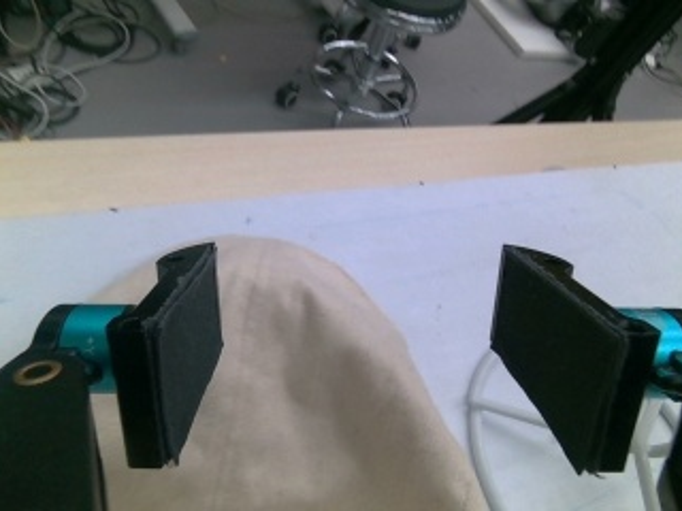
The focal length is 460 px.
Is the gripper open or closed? The gripper is open.
If you stretched a string from point x=604, y=250 straight to point x=657, y=88, how long would it be (millimeters)? Number only. 2270
What's the straight distance from the spot at x=320, y=405 over to point x=180, y=143 (millimeters)? Number only. 209
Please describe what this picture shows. The picture shows two black gripper jaws with teal parts above a white-covered table holding a beige fabric item and a white wire-like object, with a wheeled stool and a tangle of cables on the grey floor beyond.
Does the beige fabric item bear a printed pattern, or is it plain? The beige fabric is plain, with no printed pattern visible.
